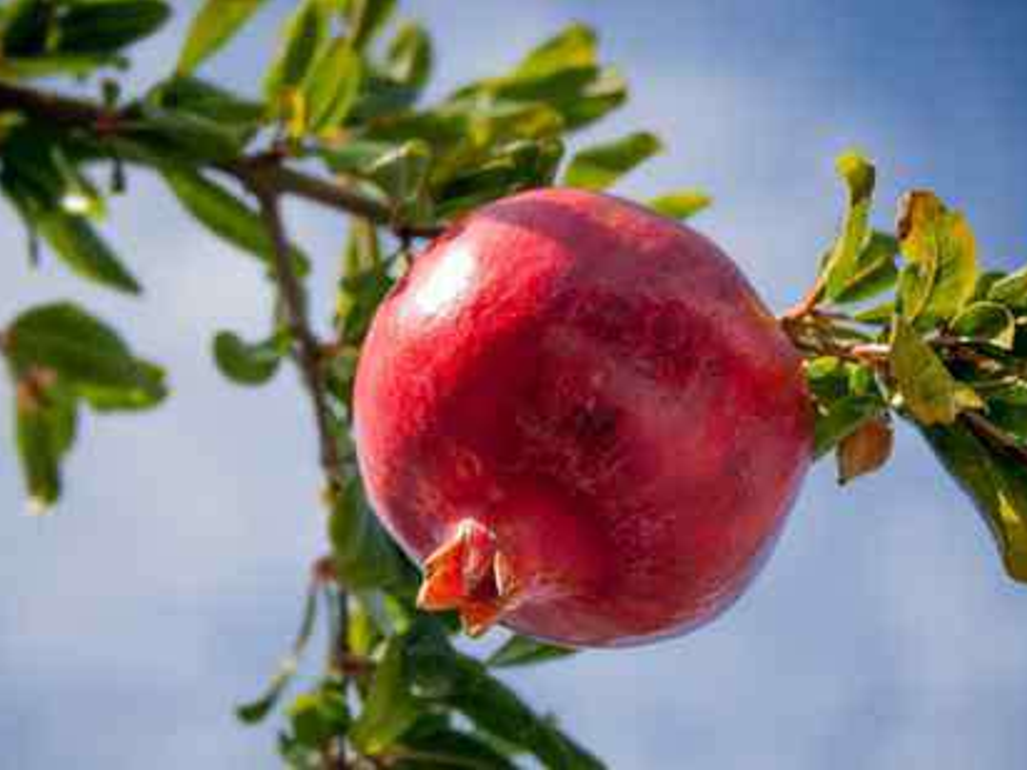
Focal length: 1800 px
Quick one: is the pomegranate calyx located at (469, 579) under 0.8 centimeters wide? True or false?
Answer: false
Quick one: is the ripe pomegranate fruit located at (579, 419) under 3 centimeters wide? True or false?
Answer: false
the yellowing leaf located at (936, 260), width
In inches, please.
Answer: 0.5
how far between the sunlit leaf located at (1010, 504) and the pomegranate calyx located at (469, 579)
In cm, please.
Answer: 10.8
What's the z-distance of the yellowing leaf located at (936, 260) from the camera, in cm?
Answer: 33.2
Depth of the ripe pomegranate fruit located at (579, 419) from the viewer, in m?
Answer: 0.299
